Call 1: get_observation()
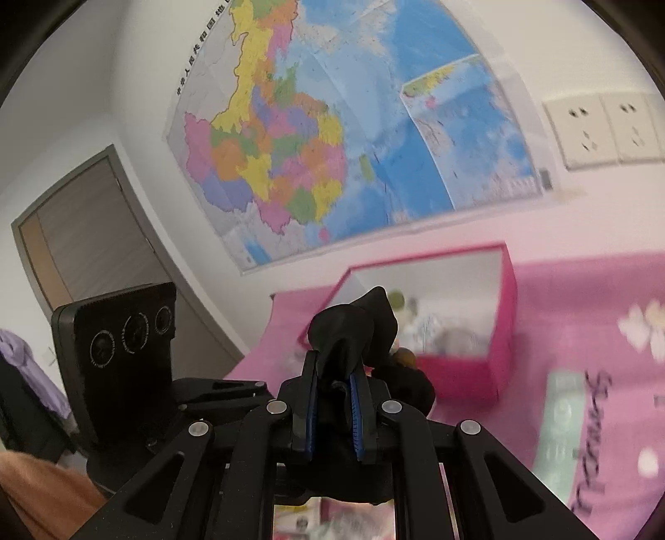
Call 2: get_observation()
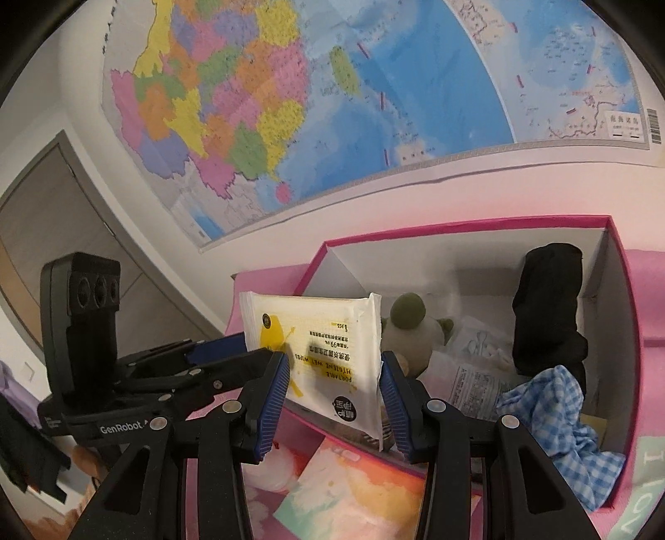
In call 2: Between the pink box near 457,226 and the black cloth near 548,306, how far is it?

9.8 cm

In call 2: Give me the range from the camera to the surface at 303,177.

27.5 cm

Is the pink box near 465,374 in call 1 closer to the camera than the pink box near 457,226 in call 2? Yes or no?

no

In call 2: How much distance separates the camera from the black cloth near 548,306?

10.5 cm

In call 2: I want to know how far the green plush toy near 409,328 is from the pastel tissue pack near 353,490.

12.9 cm

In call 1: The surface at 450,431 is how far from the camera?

6.4 cm

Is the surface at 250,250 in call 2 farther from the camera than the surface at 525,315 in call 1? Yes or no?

yes

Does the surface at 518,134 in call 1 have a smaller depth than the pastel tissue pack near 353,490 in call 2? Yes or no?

no

